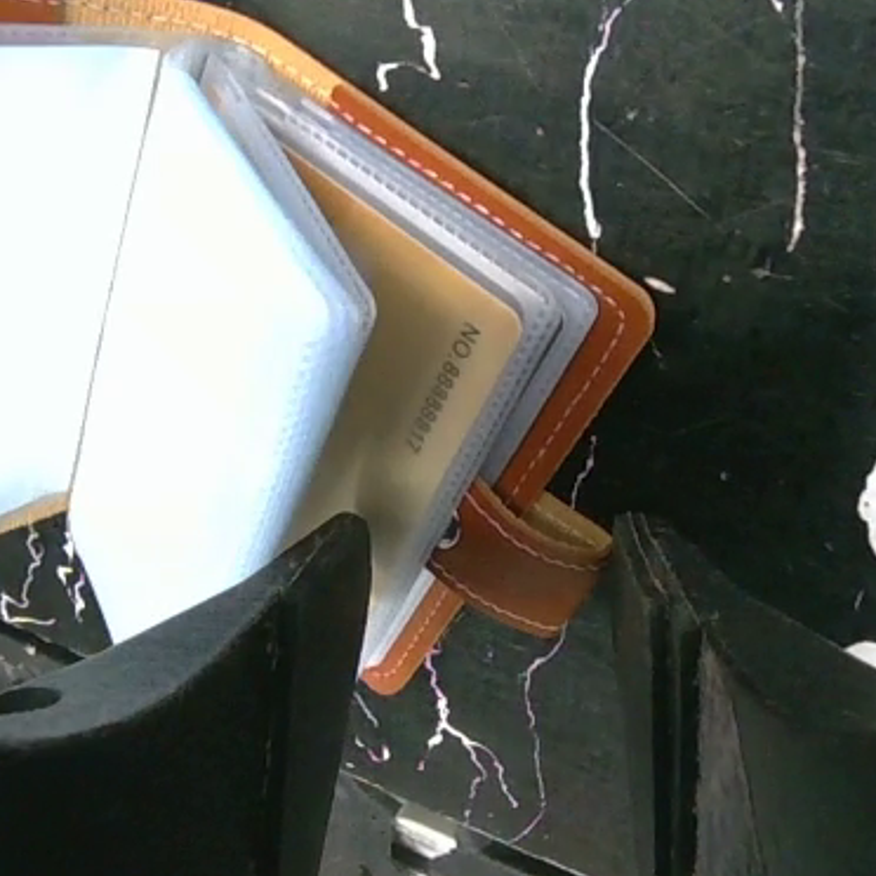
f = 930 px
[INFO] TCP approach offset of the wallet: 0.2 inches
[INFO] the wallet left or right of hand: left
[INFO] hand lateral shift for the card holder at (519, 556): 0.2 inches right
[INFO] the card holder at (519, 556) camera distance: 5.7 inches
